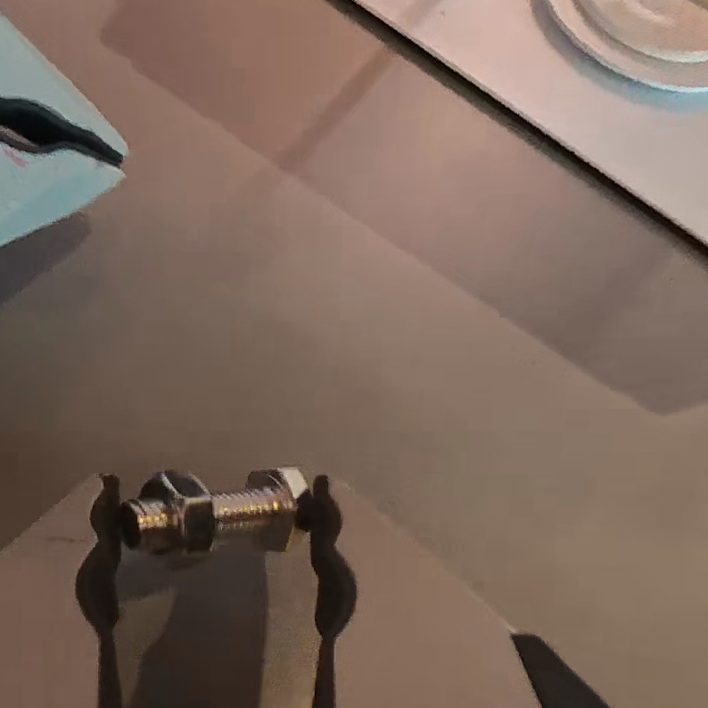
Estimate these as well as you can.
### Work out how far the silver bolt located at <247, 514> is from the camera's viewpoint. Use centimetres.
13.2

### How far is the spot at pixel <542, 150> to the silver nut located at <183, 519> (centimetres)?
21.0

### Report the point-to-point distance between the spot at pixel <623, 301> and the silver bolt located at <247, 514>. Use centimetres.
16.4

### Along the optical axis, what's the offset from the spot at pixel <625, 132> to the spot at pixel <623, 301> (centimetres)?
-4.3

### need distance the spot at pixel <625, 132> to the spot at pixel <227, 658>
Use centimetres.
23.3

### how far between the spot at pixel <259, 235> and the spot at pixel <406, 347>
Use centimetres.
5.4

